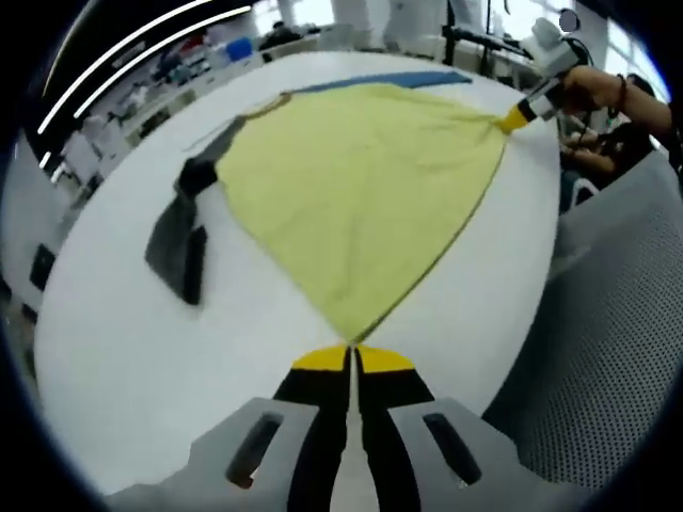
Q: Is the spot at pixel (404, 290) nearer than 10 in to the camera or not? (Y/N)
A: Y
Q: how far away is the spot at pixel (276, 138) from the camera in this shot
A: about 10.7 in
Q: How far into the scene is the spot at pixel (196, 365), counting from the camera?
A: about 5.2 in
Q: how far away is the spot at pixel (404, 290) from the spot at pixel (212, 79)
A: about 95.2 in
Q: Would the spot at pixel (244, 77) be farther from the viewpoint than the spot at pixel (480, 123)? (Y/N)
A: Y
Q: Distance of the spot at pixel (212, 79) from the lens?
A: about 53.6 in
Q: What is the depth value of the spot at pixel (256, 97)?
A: about 16.9 in
